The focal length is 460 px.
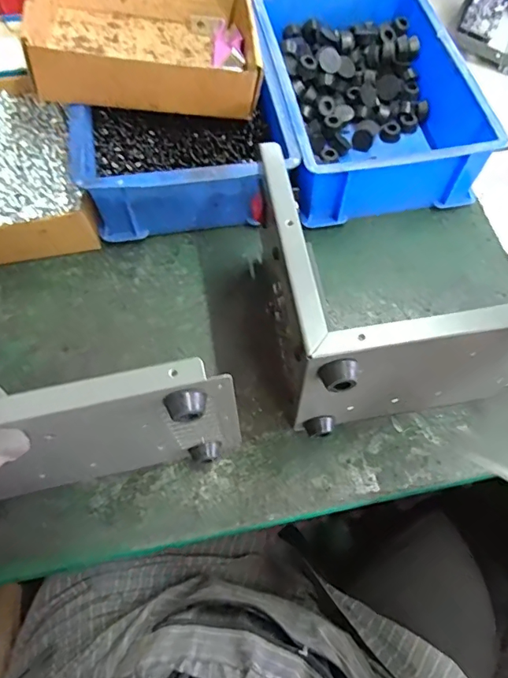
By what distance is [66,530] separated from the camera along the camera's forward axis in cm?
37.0

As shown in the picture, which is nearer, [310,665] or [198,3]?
[310,665]

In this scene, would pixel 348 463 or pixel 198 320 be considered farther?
pixel 198 320

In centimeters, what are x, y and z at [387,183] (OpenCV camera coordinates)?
(13.1, -15.2, 45.5)

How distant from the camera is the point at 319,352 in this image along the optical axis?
269mm

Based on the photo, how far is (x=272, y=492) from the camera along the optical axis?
37.4cm

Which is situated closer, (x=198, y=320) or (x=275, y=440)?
(x=275, y=440)

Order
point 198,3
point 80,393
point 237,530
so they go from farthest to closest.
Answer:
point 198,3
point 237,530
point 80,393

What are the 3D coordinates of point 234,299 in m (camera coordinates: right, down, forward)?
(-0.019, -0.038, 0.462)

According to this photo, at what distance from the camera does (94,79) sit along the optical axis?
0.427 metres

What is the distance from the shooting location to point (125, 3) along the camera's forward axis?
0.547 meters

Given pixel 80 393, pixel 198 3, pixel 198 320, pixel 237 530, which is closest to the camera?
pixel 80 393

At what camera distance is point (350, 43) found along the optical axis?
551mm

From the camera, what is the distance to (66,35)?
51.4cm

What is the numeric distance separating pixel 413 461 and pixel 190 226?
314 mm

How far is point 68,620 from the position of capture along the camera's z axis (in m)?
0.448

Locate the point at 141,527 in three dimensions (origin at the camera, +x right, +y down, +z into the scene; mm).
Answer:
(-88, 148, 365)

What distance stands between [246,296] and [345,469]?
0.626 ft

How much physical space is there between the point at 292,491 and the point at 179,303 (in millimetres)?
208

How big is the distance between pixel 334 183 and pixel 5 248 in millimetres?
326

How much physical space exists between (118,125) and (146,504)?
386 mm

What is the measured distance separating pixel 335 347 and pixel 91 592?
1.237 feet

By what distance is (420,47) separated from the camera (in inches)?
21.96
